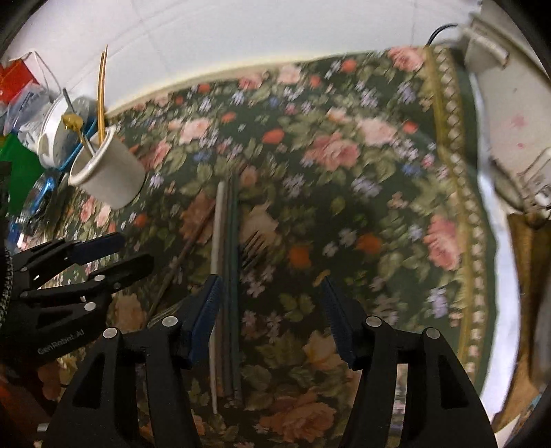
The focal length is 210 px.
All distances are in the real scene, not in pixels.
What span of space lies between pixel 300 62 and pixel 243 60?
0.099m

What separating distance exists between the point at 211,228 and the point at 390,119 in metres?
0.272

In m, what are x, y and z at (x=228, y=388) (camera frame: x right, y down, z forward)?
(-0.036, 0.143, 0.148)

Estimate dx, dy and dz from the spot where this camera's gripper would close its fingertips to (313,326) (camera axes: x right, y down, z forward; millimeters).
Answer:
(35, 42, 26)

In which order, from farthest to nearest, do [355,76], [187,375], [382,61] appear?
[355,76]
[382,61]
[187,375]

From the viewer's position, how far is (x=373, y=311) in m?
0.151

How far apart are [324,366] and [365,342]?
4.10 inches

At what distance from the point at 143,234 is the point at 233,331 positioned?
16.1cm

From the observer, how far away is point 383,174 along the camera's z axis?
19.8 cm

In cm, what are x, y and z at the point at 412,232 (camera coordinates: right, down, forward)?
(13.7, 0.4, 17.0)

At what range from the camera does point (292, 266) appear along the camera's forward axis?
0.579 ft

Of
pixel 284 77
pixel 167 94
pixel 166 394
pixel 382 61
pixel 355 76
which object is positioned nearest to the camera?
pixel 166 394

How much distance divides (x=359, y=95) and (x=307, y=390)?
35.6 cm

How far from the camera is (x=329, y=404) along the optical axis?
0.418 ft

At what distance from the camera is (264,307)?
173 millimetres

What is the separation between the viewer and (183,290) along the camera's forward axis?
0.634 ft

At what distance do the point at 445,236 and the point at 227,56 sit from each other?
1.348 feet

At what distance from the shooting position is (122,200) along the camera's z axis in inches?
9.64

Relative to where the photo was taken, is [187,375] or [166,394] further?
[187,375]

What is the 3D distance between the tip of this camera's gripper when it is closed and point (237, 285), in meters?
0.065

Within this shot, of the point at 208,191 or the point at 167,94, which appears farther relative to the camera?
the point at 167,94

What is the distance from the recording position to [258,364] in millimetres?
153

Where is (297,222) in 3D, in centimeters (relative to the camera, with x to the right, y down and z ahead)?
(2.6, -0.5, 19.0)

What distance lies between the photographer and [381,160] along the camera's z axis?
0.208 metres

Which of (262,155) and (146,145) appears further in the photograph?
(146,145)

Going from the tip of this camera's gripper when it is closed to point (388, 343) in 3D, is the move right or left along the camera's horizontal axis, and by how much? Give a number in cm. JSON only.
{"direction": "right", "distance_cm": 4.2}

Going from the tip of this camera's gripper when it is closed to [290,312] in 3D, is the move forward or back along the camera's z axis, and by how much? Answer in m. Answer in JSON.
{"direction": "forward", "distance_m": 0.035}
